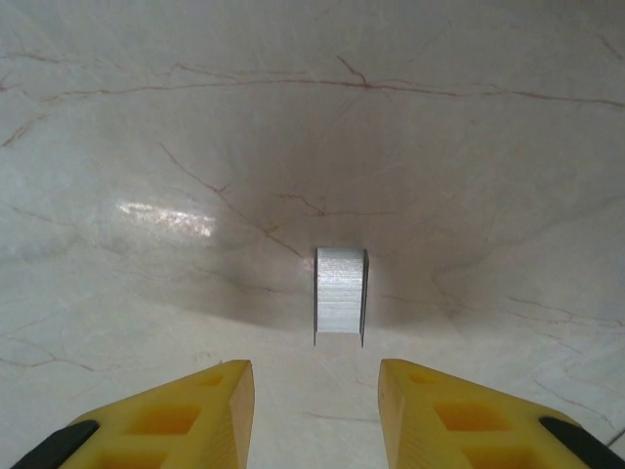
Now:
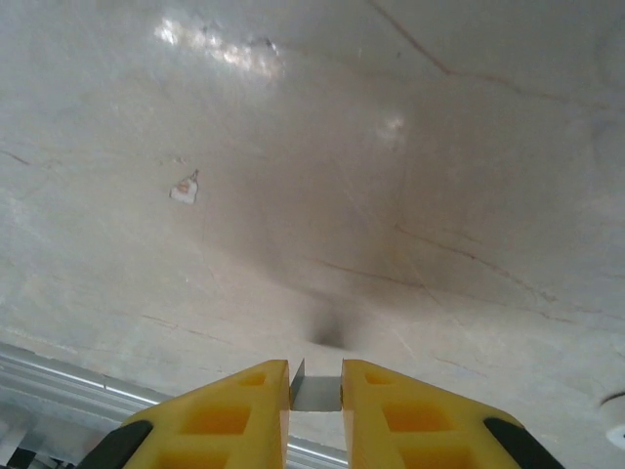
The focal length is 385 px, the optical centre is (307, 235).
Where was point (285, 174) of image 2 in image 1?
[281, 356]
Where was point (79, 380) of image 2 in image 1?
out of view
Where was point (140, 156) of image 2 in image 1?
[181, 356]
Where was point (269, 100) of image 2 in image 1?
[269, 316]
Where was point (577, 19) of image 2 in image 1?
[418, 270]
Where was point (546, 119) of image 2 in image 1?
[423, 311]
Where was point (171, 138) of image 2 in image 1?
[205, 342]
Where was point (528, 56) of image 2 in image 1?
[403, 285]
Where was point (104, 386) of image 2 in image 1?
out of view
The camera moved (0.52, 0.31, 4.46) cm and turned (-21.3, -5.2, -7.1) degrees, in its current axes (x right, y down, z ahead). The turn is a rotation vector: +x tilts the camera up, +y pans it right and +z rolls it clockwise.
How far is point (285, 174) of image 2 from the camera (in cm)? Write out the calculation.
Match in image 1: (281, 356)
Lens distortion: small
Corrected for the turn = (281, 356) rotated by (21.3, 5.2, 7.1) degrees = (311, 207)
Shift in y = 207 - 174 = 33 px
Pixels from centre = 207 - 235 = -28 px
Depth = (focal length * move down - pixels from centre * move ahead) / shift = (385 * 0.31 - (-28) * 4.46) / 33 = (119.35 - (-124.88)) / 33 = 244.23 / 33 = 7.4 cm
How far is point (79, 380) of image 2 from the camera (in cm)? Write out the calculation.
Match in image 1: out of view, so can't triangulate
Depth by eye ≈ 22.4 cm
